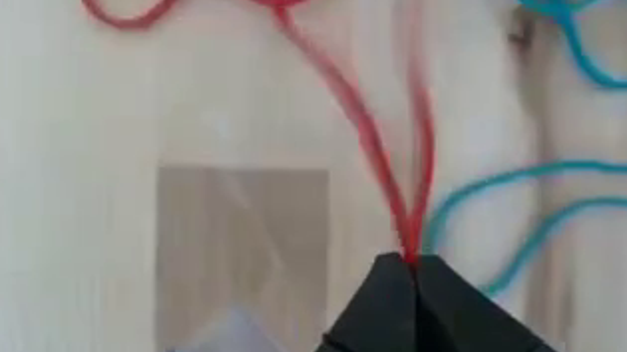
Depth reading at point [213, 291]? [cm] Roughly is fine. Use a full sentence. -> The estimated depth of point [213, 291] from the camera is 17 centimeters.
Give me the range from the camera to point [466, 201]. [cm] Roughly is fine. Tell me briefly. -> Point [466, 201] lies at roughly 16 centimeters from the camera.
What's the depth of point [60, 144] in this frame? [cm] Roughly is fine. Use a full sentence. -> As far as I can tell, point [60, 144] is 17 centimeters from the camera.
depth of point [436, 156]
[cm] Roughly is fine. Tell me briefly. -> Looking through the camera, point [436, 156] is about 16 centimeters away.
